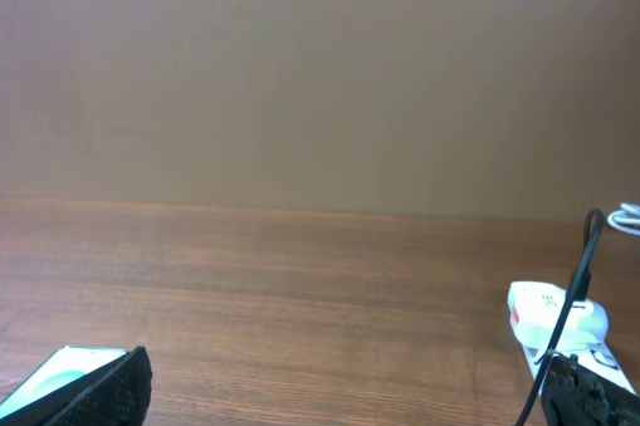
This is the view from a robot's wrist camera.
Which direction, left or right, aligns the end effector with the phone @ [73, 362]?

left

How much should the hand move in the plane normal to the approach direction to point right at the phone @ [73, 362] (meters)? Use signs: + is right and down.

-0.233, 0.176

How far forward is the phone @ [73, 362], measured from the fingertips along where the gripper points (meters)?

0.188

